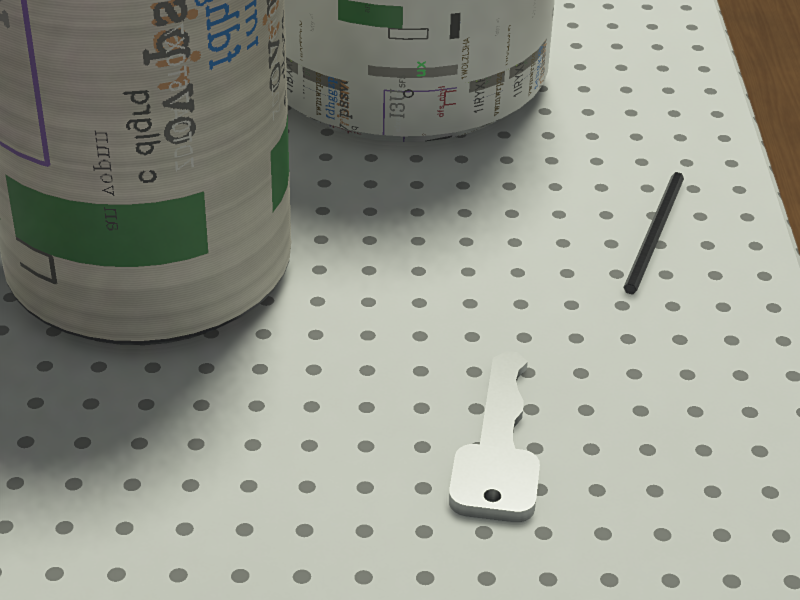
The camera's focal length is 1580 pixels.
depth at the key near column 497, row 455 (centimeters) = 35.6
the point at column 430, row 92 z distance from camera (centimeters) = 44.2
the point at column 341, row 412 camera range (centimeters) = 37.1
